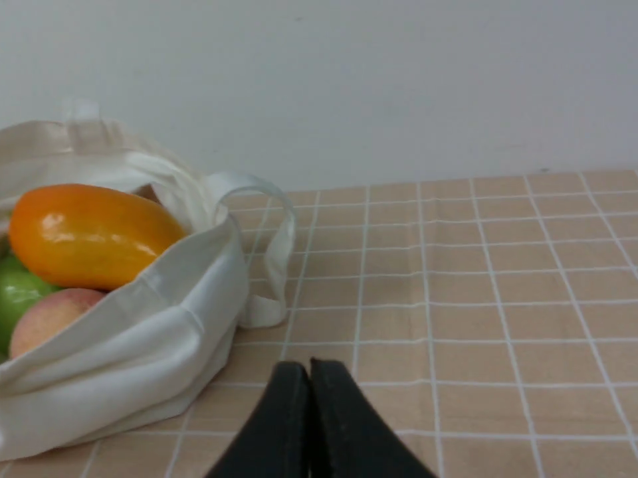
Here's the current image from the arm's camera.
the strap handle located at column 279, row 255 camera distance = 39.8 centimetres
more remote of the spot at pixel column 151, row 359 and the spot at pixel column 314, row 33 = the spot at pixel column 314, row 33
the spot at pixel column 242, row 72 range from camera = 51.7 centimetres
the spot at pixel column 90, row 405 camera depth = 28.8 centimetres
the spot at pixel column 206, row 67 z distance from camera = 51.6 centimetres
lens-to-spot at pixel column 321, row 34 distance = 49.3 centimetres
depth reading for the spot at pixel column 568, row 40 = 48.3 centimetres
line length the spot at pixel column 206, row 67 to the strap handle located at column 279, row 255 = 21.1 centimetres
